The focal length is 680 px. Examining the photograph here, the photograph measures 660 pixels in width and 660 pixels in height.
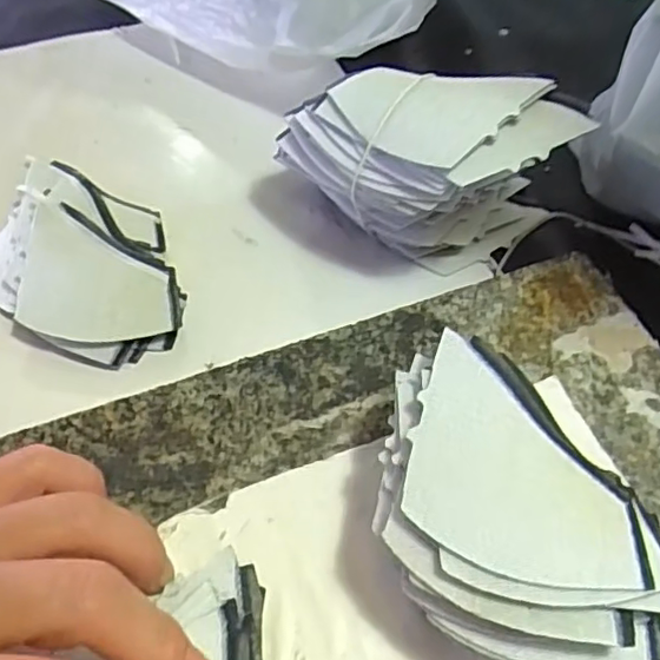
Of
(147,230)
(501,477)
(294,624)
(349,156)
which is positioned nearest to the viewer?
(501,477)

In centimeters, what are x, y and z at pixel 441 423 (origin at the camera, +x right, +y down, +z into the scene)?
(3.6, 3.0, 21.5)

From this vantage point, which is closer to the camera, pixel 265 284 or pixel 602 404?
pixel 602 404

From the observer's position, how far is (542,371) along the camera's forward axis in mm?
280

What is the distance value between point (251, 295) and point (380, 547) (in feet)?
0.550

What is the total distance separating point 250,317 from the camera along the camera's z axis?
0.368 meters

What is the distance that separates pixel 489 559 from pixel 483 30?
0.394 meters

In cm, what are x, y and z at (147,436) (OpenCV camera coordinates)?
(-7.2, 4.2, 26.5)

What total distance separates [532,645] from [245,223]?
251mm

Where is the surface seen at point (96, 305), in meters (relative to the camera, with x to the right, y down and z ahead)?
(-0.107, -0.011, 0.310)

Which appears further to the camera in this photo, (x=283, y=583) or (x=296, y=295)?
(x=296, y=295)

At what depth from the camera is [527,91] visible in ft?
0.962

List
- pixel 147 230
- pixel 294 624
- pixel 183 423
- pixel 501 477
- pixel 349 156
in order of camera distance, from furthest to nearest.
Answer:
pixel 147 230 > pixel 349 156 > pixel 183 423 > pixel 294 624 > pixel 501 477

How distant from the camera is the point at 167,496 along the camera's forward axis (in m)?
0.251

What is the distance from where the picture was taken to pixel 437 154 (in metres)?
0.285

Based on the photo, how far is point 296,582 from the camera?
23.6 cm

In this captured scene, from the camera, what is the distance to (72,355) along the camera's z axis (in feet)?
1.027

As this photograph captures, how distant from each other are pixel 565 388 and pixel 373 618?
0.396ft

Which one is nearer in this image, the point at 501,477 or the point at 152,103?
the point at 501,477

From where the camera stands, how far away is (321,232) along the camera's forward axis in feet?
1.210

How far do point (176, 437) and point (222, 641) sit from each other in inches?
3.20

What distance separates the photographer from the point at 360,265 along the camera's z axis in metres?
0.356

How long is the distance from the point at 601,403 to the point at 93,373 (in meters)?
0.225
